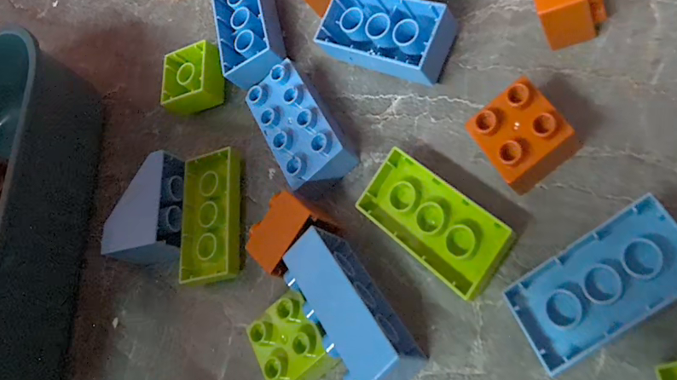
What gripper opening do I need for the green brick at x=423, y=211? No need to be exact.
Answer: ~0.03 m
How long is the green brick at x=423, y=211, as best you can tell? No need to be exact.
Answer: ~0.07 m
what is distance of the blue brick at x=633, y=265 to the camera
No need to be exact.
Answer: ~0.20 m
